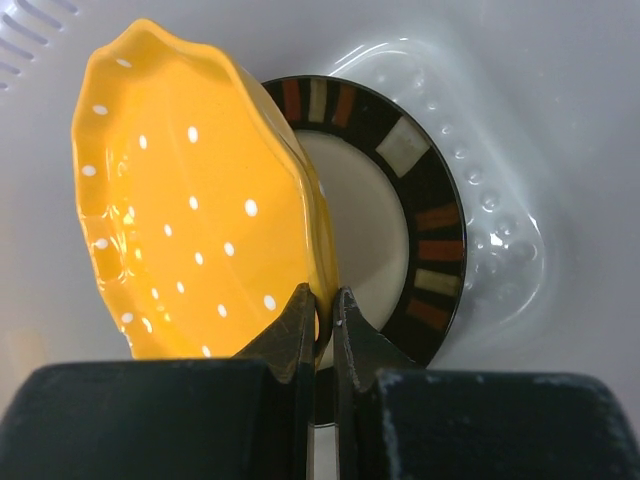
(1) How far does the camera sit from the bin @ (561,100) in mm?
Solution: 210mm
(2) Which is the far one, the spot at pixel (602,43) or the orange plate @ (191,200)?
Solution: The spot at pixel (602,43)
(3) Tell me the distance from the camera to the spot at pixel (6,194). (in mm)
Solution: 233mm
(4) Camera distance of the spot at pixel (33,24) in mm?
Solution: 176mm
(5) Give the range difference of the spot at pixel (63,360) relative to the spot at pixel (161,372). (in mm)
Solution: 217mm
(6) So how far away from us is the dark-rimmed beige plate @ (419,214) in this picture in mm?
Solution: 225mm
(7) Distance of the spot at pixel (351,228) from the lens in mm?
Solution: 245mm
(8) The spot at pixel (427,21) is how far from the camera in mm?
Solution: 230mm
